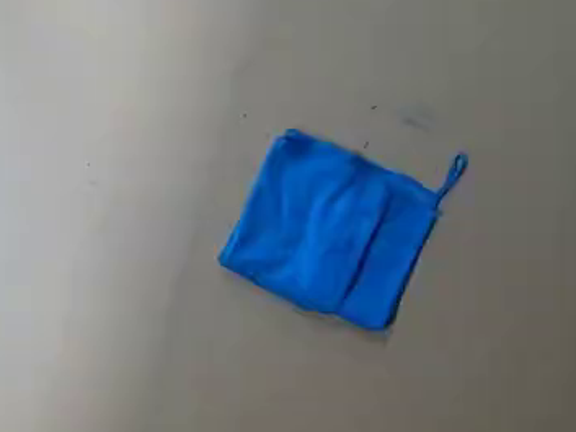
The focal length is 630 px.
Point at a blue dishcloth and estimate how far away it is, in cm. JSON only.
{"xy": [332, 232], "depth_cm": 59.6}
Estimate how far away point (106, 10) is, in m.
0.596
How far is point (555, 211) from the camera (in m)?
0.598
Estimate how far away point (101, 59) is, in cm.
60.0
